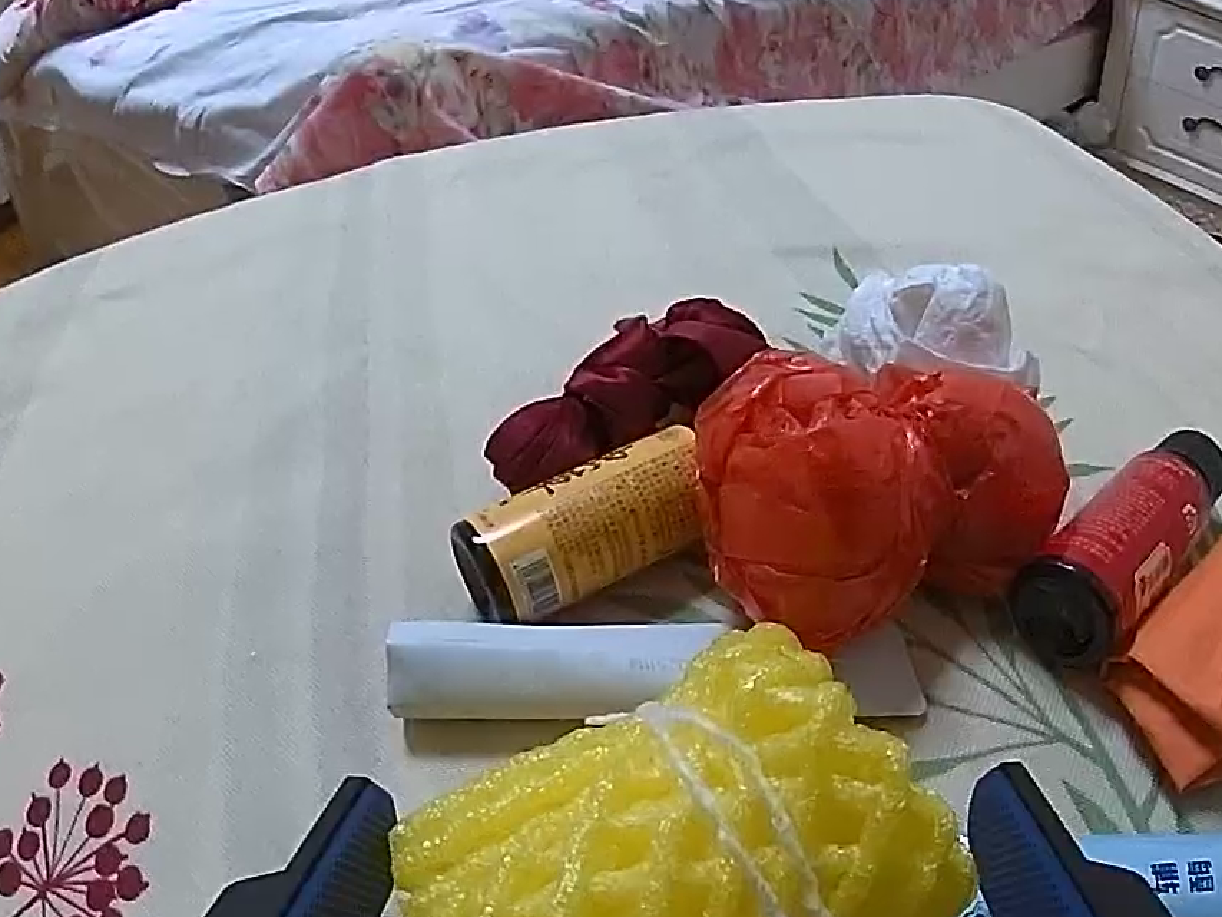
1. Width of the red bag at pixel (x=824, y=493) greater than 60 mm? Reply YES or NO.
NO
2. What depth would a depth sensor at the camera report for the orange paper bag at pixel (x=1206, y=681) (millimetres)? Digits only.
133
